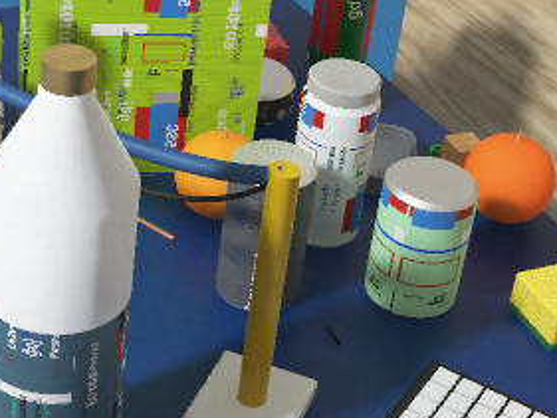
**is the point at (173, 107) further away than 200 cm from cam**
Nope.

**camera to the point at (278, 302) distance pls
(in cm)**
Depth: 93.4 cm.

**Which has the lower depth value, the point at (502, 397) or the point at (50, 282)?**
The point at (50, 282) is closer to the camera.

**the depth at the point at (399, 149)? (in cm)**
About 130.9 cm.

